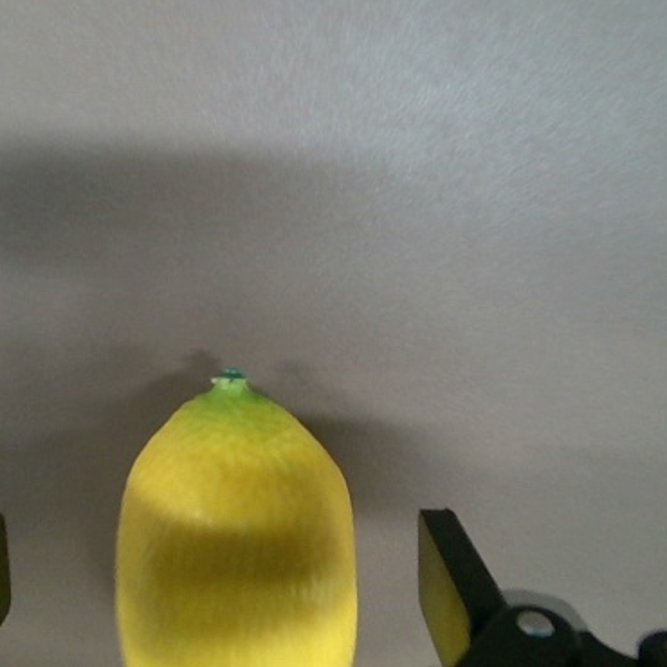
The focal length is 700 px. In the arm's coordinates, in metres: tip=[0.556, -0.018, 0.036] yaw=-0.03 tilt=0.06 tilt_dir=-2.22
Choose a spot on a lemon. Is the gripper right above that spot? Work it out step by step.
Lemon: pixel (233, 538)
Where the gripper would land: (214, 520)
Gap right in the image ≈ 0.006 m
Gap up in the image ≈ 0.008 m (as if seen from straight overhead; perspective puts the point's pixel below the landing spot)
Image right, in the arm's axes = (cos(yaw), sin(yaw)) = (cos(-0.03), sin(-0.03)) = (1.000, -0.030)
Image up, in the arm's axes = (-sin(yaw), cos(yaw)) = (0.030, 1.000)
Move = gap right × image right + gap up × image up = 0.006 × (1.000, -0.030) + 0.008 × (0.030, 1.000) = (0.006, 0.008) m
New position = tip + move = (0.556, -0.018) + (0.006, 0.008) = (0.562, -0.010) m
Length of the move = √(0.006² + 0.008²) = 0.010 m
Lined up (within 0.02 m)? 0.010 < 0.02, so yes
